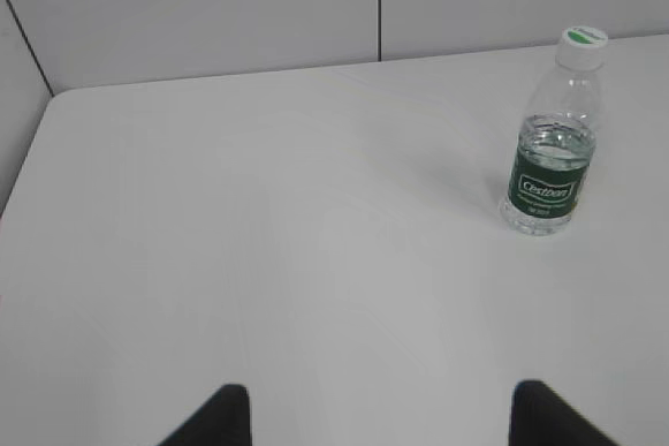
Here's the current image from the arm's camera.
Cropping away the upper part of the picture bit by bit, which of the white cap at pixel column 582, row 45 or the bottle at pixel column 556, row 143 is the last to remain?
The bottle.
Suppose the arm on whichever side of the frame is closer handles the white cap at pixel column 582, row 45. Is that the left-side arm?
No.
Is this statement false or true: the white cap at pixel column 582, row 45 is smaller than the bottle at pixel column 556, row 143 in real life?
True.
Which side of centre would the bottle at pixel column 556, row 143 appear on in a copy of this photo wrongly mirrored left-to-right twice, right or left?
Right.
